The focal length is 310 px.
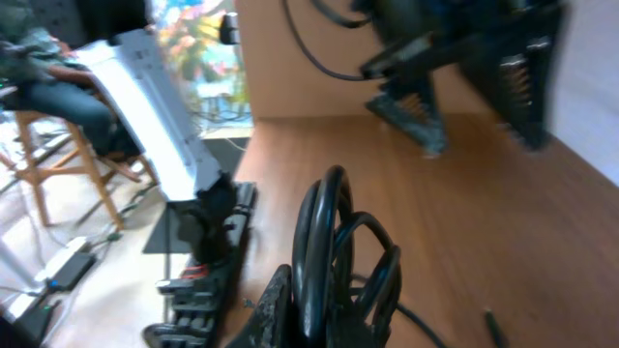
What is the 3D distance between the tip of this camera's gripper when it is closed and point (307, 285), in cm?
2.2

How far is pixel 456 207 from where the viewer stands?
60.7 cm

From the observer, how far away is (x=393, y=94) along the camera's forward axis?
0.863ft

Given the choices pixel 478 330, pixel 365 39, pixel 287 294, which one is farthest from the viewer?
pixel 365 39

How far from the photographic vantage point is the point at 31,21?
4.502ft

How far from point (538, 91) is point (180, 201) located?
37.6 centimetres

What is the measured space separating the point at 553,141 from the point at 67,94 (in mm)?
1791

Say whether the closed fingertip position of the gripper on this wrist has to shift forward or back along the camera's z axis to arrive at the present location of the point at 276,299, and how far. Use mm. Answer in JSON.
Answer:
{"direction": "back", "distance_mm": 22}

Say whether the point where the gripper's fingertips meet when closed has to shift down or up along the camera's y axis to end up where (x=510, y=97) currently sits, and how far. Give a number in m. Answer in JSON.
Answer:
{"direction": "up", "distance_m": 0.075}

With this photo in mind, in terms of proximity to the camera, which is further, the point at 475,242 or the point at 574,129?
the point at 574,129

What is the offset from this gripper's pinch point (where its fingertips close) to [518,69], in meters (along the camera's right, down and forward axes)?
(0.112, -0.090, 0.070)

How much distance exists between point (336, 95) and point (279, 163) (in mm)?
311

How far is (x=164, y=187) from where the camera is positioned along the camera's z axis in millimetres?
394

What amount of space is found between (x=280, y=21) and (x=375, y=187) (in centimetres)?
50.4

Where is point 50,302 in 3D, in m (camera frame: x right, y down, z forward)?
(-1.179, 0.596, 1.430)

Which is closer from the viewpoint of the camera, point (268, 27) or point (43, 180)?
point (268, 27)

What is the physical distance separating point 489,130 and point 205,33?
2270 mm

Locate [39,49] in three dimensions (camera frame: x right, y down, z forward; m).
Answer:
(-1.174, -0.539, 1.363)

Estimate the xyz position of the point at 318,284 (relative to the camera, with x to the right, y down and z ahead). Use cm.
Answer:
(0.3, 2.7, 7.4)

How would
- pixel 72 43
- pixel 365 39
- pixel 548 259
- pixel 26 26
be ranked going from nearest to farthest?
1. pixel 72 43
2. pixel 548 259
3. pixel 365 39
4. pixel 26 26

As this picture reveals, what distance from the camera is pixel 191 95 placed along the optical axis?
2702 millimetres

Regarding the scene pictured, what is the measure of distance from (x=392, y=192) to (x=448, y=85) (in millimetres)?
446

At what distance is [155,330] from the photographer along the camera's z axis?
40.5 cm

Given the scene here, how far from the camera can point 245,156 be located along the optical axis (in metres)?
0.81

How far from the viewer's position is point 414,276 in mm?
484

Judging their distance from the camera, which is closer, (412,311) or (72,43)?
(72,43)

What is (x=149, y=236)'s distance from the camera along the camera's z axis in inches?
68.65
